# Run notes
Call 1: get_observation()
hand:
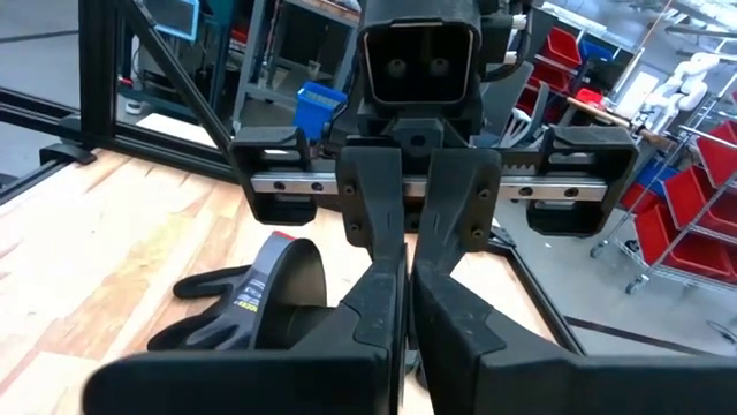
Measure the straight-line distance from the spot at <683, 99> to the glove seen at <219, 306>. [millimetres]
3505 millimeters.
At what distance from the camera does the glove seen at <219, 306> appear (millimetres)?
374 millimeters.
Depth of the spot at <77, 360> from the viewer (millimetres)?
299 millimeters.
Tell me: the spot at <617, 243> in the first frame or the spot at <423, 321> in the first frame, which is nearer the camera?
The spot at <423, 321> in the first frame.
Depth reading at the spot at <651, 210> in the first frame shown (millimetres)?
2762 millimeters.
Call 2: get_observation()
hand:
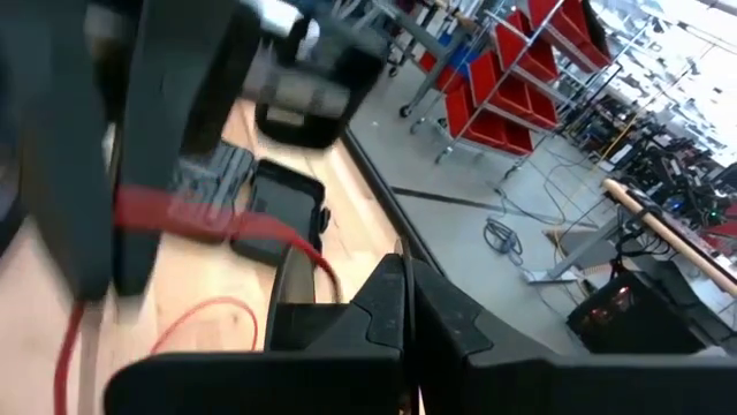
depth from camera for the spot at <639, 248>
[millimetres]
2179 millimeters.
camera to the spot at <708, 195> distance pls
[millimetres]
2159 millimeters.
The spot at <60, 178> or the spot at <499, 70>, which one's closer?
The spot at <60, 178>.
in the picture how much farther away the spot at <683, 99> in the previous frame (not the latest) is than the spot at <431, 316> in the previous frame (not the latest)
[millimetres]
2633 millimeters.
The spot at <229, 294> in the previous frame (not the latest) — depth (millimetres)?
394 millimeters.
